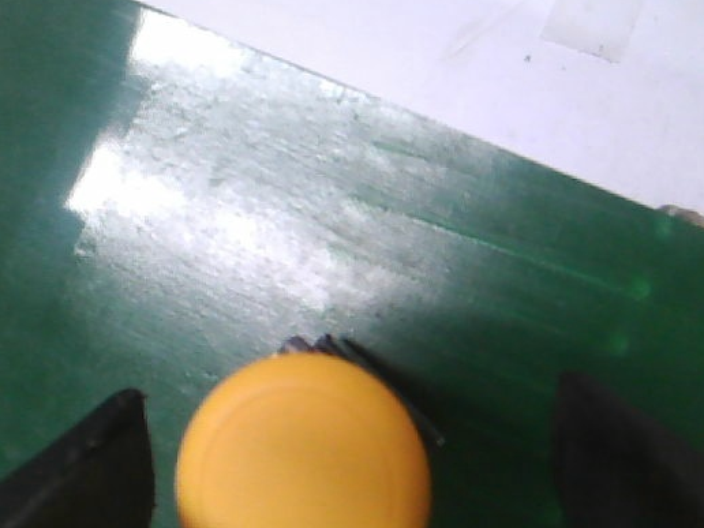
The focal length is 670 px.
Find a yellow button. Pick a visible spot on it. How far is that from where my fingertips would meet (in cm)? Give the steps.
Where the fingertips would meet: at (355, 433), depth ≈ 11.7 cm
Yellow button: at (303, 474), depth ≈ 9.9 cm
Forward = object depth − fingertip depth = 9.9 − 11.7 = -1.8 cm
Right of the fingertips ≈ -0.8 cm
Down from the fingertips ≈ 0.1 cm
Distance = √(forward² + right² + down²) = √((-1.8)² + (-0.8)² + 0.1²) = 2.0 cm
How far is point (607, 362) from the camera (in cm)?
16.3
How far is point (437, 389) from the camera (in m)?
0.166
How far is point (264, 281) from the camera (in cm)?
17.4
